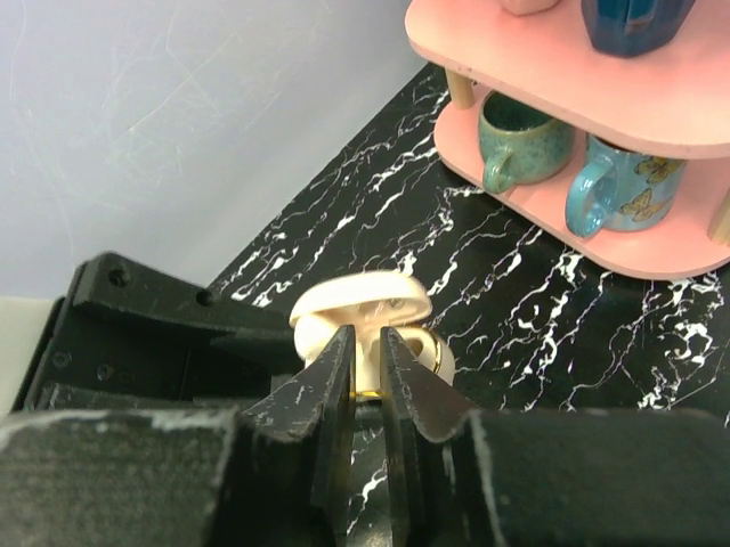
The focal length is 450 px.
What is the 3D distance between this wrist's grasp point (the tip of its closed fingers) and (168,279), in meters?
0.084

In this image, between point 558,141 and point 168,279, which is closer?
point 168,279

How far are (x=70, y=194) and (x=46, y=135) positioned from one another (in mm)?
70

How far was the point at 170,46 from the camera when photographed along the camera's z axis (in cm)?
51.5

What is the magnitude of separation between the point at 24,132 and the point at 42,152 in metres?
0.024

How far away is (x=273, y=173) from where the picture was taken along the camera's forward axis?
27.17 inches

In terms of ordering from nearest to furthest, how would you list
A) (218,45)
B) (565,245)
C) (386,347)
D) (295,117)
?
(386,347) → (565,245) → (218,45) → (295,117)

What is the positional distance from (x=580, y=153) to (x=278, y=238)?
413 mm

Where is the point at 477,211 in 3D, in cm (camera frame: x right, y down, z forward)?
(13.6, -8.5, 56.5)

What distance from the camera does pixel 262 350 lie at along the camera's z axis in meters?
0.186

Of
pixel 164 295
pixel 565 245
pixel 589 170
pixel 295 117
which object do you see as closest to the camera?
pixel 164 295

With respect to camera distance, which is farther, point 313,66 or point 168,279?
point 313,66

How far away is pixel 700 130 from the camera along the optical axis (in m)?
0.297

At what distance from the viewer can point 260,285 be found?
0.622 meters

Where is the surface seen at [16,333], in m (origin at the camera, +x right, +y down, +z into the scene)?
(-0.127, 0.020, 0.159)

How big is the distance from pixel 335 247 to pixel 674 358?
40.3 cm

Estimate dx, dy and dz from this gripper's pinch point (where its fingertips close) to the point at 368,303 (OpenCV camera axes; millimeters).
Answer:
(2, -11, 2)

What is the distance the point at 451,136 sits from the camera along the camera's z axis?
0.605m

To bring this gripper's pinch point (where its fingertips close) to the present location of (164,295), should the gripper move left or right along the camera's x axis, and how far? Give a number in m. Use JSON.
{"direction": "left", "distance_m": 0.077}

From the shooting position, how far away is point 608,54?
0.358 meters

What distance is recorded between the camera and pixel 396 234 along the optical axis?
0.589 metres

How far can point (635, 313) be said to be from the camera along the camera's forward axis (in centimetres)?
43.8

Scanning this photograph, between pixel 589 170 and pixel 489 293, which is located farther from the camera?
pixel 489 293

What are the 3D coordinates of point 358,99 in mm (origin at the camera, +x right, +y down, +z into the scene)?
(-18, -293, 730)

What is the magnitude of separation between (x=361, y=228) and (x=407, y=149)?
0.148 m

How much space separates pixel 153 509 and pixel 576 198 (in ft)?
1.376

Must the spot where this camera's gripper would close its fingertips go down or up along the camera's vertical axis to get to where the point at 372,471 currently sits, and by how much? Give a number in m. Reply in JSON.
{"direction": "down", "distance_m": 0.174}
